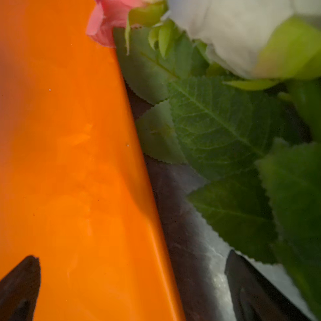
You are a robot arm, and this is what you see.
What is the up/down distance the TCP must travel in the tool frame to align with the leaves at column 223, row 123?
Up by 5.1 centimetres

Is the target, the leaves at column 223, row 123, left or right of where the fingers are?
Right

